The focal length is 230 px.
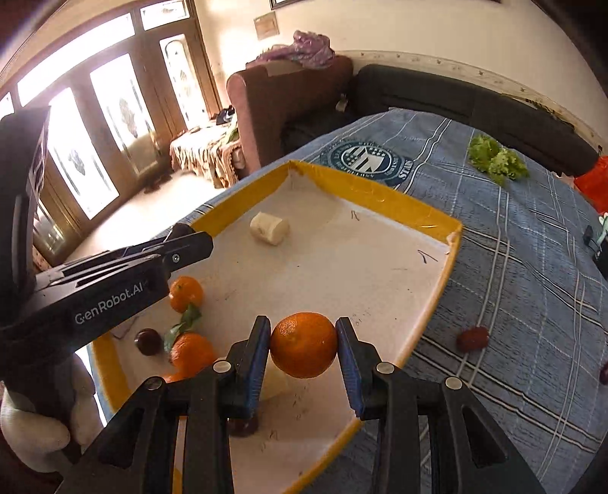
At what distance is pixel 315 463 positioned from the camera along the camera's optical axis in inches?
4.43

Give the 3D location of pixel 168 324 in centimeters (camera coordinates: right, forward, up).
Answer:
(-12.7, 19.3, -6.0)

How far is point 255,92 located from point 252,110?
0.343 ft

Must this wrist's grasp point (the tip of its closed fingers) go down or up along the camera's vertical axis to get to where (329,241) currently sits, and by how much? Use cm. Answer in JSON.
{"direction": "up", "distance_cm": 5.7}

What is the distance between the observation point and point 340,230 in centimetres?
24.6

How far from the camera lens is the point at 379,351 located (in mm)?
160

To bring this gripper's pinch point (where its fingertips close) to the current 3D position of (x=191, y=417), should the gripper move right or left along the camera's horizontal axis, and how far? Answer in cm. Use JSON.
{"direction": "left", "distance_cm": 3.1}

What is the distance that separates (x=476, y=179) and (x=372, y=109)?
50.55 inches

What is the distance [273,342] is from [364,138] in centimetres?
41.5

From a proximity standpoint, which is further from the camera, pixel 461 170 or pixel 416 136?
pixel 416 136

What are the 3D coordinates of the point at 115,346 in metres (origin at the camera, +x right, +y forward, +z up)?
(-0.190, 0.173, -0.087)

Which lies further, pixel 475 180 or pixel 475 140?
pixel 475 140

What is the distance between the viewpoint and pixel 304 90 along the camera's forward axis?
1121 mm

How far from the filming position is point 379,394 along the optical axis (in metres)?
0.065

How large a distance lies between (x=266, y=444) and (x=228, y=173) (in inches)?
66.28

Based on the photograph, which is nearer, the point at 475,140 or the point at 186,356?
the point at 186,356

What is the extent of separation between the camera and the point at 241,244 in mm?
248

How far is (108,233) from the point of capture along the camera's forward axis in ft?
6.051

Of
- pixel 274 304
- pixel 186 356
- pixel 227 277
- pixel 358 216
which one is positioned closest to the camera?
pixel 186 356

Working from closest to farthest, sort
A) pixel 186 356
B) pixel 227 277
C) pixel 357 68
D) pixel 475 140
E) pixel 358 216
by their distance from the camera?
pixel 186 356 < pixel 227 277 < pixel 358 216 < pixel 475 140 < pixel 357 68

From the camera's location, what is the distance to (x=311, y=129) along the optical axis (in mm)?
1128

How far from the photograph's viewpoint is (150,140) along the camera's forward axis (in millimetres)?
2145

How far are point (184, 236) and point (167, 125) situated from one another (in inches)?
120.04

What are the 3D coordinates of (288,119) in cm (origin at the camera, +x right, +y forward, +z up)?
(-7.0, 120.2, 84.8)

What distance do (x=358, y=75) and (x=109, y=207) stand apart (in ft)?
9.527

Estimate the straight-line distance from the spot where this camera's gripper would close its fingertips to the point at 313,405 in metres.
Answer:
0.065

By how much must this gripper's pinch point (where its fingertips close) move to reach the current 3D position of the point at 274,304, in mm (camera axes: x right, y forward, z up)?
(-23, 70, 0)
